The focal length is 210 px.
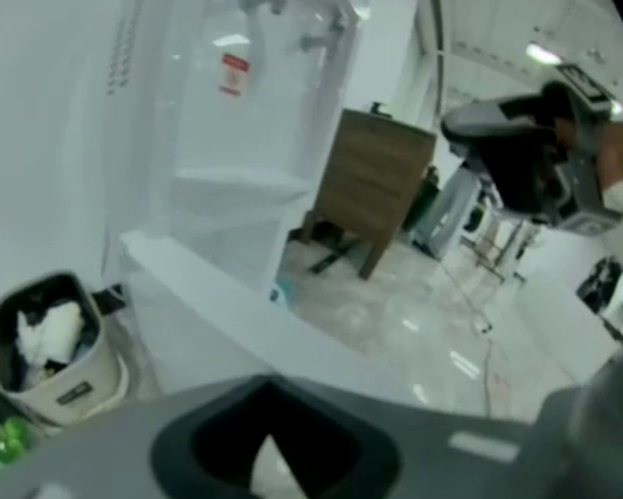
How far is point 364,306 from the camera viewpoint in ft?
2.90

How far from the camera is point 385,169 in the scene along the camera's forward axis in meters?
0.90

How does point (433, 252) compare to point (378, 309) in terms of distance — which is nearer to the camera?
point (378, 309)

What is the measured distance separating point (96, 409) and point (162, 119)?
16.94 inches

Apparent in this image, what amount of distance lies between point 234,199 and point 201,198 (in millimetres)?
44

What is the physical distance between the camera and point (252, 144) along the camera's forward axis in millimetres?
243

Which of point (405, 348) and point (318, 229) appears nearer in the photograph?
point (405, 348)

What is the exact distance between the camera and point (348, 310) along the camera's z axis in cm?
82.2

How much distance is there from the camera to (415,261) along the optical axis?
166.1 centimetres

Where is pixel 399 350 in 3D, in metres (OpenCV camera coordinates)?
(0.347, 0.371, 0.728)

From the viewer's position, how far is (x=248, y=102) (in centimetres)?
20.8

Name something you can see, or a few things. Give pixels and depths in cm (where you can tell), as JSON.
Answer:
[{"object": "dispenser", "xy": [251, 88], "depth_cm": 20.2}, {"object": "lined bin", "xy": [52, 348]}, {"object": "door panel", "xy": [237, 302]}]

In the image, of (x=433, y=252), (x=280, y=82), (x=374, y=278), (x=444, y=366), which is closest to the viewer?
(x=280, y=82)

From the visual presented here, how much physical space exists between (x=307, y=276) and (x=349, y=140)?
2.157 ft

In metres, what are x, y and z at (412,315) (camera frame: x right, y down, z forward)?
(0.501, 0.308, 0.958)

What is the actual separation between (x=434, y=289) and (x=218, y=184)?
150.0 cm

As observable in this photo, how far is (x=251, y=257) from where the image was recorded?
393mm

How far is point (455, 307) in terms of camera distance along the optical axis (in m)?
1.22
